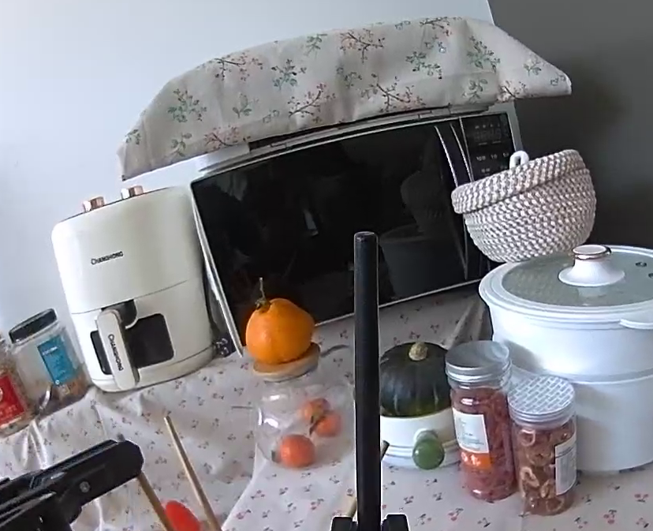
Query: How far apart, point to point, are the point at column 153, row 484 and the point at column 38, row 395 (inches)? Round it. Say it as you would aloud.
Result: Ten inches.
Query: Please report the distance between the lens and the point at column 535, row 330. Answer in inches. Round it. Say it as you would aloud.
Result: Fifteen inches.
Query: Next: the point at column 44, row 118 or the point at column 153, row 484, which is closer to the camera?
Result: The point at column 153, row 484.
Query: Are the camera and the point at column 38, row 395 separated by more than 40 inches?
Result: No.
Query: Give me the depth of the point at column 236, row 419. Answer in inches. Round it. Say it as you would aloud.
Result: Twenty-eight inches.
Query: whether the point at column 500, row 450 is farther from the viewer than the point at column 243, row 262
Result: No.
